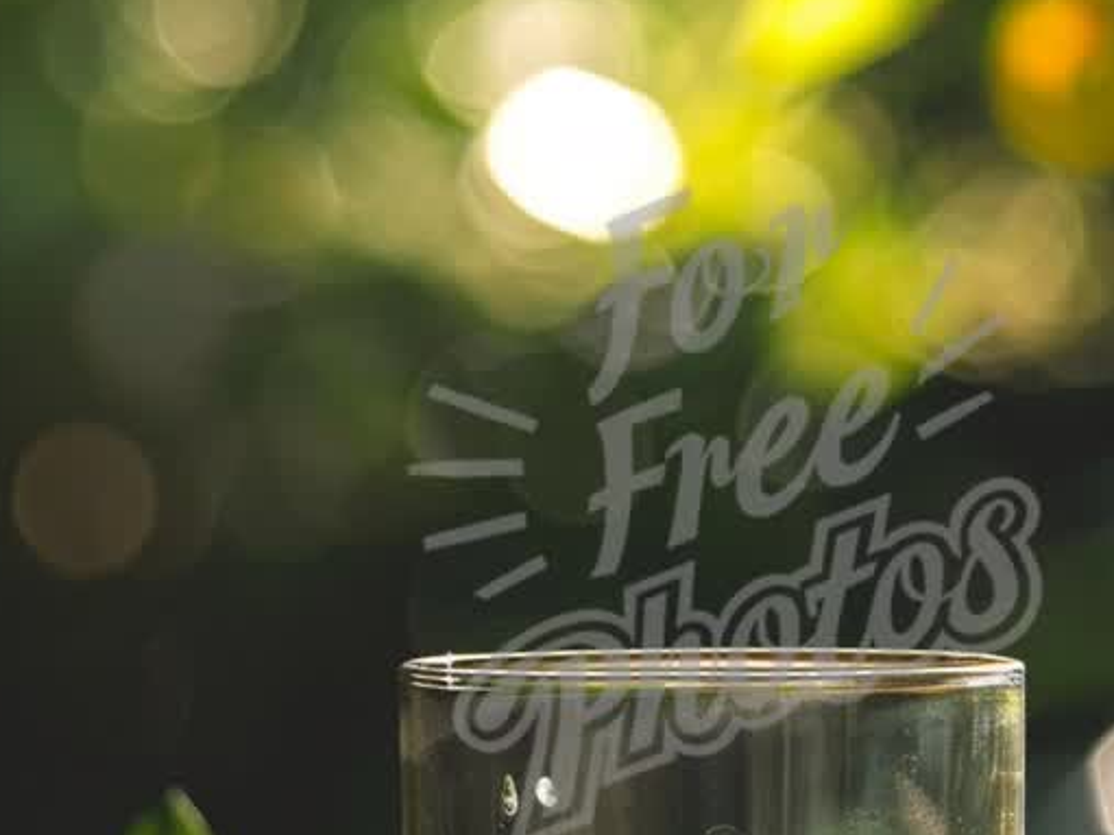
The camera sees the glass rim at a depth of 74.1 centimeters.
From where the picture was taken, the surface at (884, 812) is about 71.3 centimeters away.
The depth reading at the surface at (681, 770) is 70.1 centimeters.
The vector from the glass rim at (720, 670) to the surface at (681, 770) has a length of 4.1 centimeters.
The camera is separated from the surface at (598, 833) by 70.3 centimeters.
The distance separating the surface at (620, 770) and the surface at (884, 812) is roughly 3.6 centimeters.
